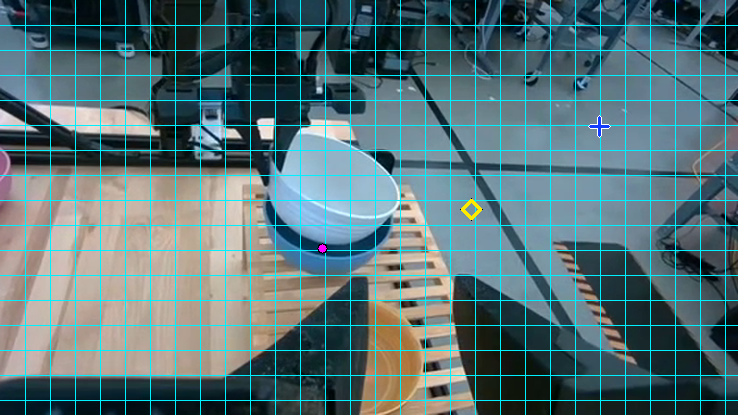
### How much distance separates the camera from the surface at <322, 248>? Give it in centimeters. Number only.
42.9

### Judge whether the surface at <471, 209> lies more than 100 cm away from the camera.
yes

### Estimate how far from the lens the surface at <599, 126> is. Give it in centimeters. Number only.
339.4

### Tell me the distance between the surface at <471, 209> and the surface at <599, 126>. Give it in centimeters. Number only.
184.6

